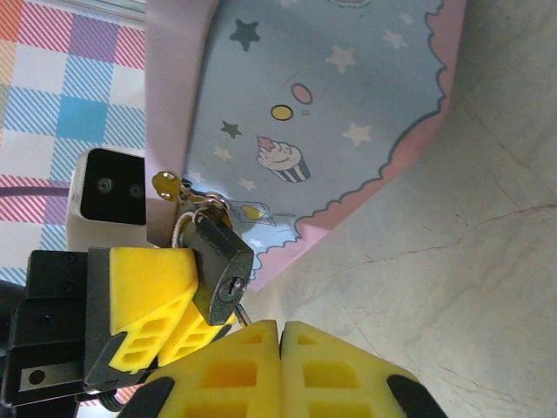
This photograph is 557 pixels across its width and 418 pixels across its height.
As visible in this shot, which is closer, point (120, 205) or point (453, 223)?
point (453, 223)

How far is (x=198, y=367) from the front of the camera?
68mm

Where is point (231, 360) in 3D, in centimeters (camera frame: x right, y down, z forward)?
(-0.9, 3.2, 7.1)

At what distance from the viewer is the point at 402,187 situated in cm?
17.1

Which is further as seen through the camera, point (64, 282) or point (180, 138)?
point (64, 282)

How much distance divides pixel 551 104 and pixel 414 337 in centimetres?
10.4

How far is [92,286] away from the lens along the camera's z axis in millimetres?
140

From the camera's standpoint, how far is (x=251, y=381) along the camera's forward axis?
0.072 metres

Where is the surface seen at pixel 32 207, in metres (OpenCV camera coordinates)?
(-0.469, -0.005, 0.656)

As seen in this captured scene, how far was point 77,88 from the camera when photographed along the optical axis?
0.694m

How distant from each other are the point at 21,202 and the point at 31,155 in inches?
3.69

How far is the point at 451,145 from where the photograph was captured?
0.144 metres

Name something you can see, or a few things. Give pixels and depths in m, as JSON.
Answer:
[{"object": "little dark padlock", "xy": [222, 266], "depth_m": 0.116}, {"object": "brass key", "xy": [165, 185], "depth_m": 0.135}]

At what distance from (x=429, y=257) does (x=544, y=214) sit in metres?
0.050

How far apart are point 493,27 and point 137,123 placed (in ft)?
2.349

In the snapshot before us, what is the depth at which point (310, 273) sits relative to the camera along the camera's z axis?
0.866 ft

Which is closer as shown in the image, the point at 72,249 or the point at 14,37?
the point at 72,249

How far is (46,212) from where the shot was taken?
26.10 inches
